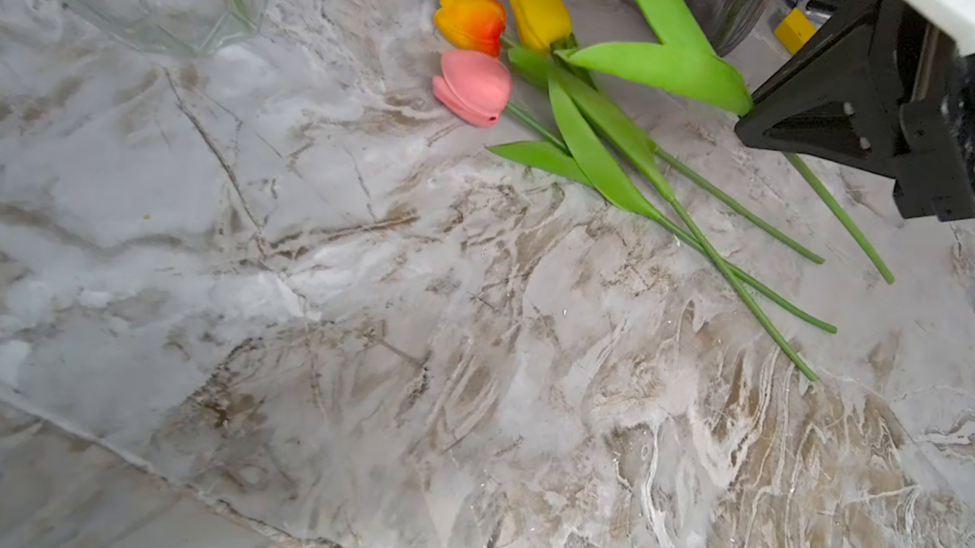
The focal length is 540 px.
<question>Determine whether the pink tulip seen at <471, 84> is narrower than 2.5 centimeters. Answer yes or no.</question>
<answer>no</answer>
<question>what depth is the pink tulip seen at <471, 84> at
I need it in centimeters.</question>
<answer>30.3 centimeters</answer>
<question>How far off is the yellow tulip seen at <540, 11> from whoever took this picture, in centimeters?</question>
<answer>31.9 centimeters</answer>
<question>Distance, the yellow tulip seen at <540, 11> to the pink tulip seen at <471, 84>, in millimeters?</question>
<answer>64 millimeters</answer>
